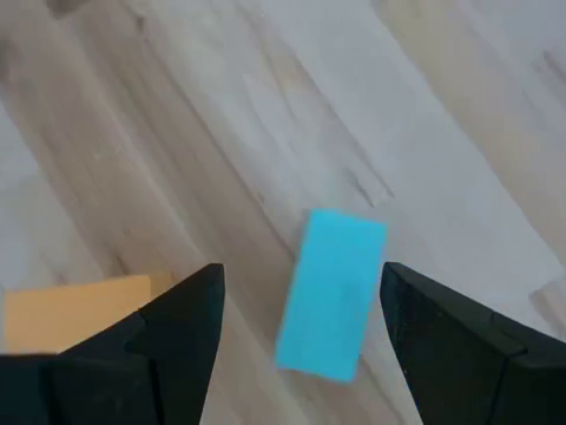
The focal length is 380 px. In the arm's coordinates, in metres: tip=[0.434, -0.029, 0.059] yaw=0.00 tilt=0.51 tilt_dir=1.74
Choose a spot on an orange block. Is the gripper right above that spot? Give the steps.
Orange block: at (76, 318)
Where the gripper would land: (305, 278)
Error right in the picture ≈ -0.087 m
Error up in the picture ≈ -0.016 m
Picture right, in the arm's axes = (cos(yaw), sin(yaw)) = (cos(0.00), sin(0.00)) = (1.000, 0.000)
Picture up, in the arm's axes = (-sin(yaw), cos(yaw)) = (0.000, 1.000)
Move = error right × picture right + error up × picture up = -0.087 × (1.000, 0.000) + (-0.016) × (0.000, 1.000) = (-0.087, -0.016) m
Target = tip + move = (0.434, -0.029) + (-0.087, -0.016) = (0.347, -0.045) m
Length of the move = √((-0.087)² + (-0.016)²) = 0.088 m
Lined up (within 0.02 m)? 0.088 ≥ 0.02, so no
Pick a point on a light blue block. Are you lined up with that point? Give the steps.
Light blue block: at (331, 293)
Where the gripper would land: (305, 278)
Error right in the picture ≈ 0.010 m
Error up in the picture ≈ -0.005 m
Picture right, in the arm's axes = (cos(yaw), sin(yaw)) = (cos(0.00), sin(0.00)) = (1.000, 0.000)
Picture up, in the arm's axes = (-sin(yaw), cos(yaw)) = (0.000, 1.000)
Move = error right × picture right + error up × picture up = 0.010 × (1.000, 0.000) + (-0.005) × (0.000, 1.000) = (0.010, -0.005) m
Target = tip + move = (0.434, -0.029) + (0.010, -0.005) = (0.444, -0.034) m
Length of the move = √(0.010² + (-0.005)²) = 0.011 m
Lined up (within 0.02 m)? 0.011 < 0.02, so yes
